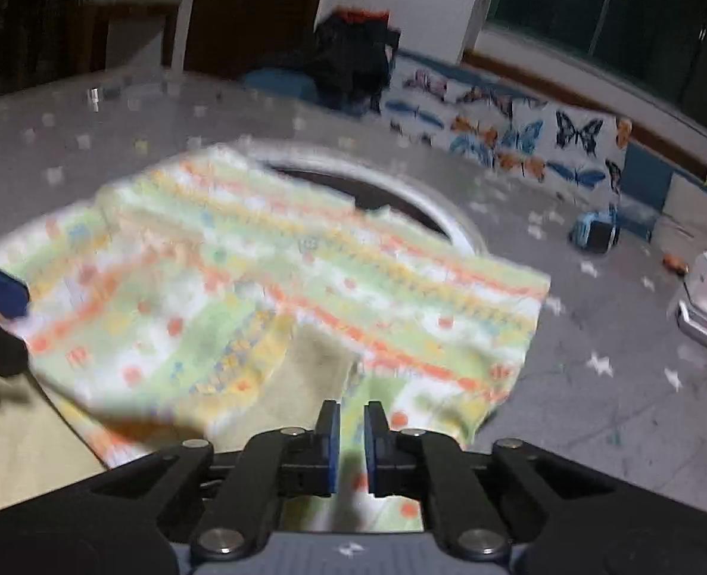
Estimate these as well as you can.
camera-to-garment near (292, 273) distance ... 28 cm
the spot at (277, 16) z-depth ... 215 cm
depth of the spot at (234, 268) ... 27 cm
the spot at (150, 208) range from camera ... 31 cm
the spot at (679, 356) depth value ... 32 cm
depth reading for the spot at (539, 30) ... 223 cm
